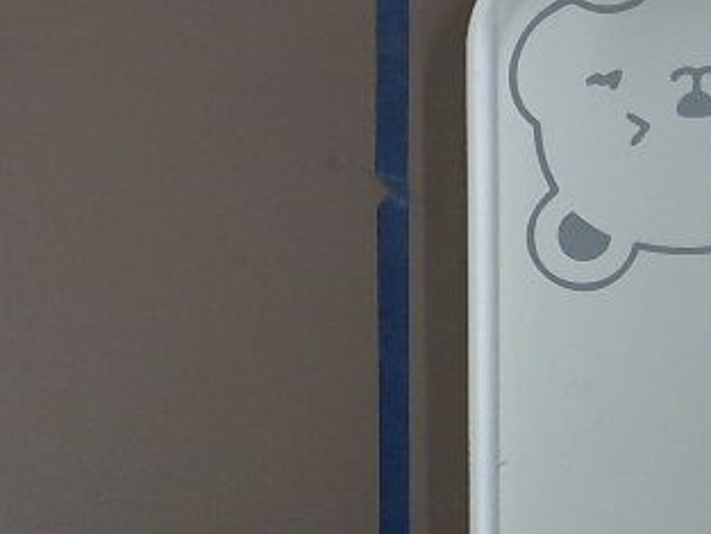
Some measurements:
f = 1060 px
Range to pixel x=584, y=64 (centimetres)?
32.3 cm

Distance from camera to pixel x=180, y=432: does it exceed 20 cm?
Yes

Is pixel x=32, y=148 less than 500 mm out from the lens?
Yes

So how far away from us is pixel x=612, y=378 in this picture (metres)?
0.343 m

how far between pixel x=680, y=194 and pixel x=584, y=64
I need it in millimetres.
50 mm

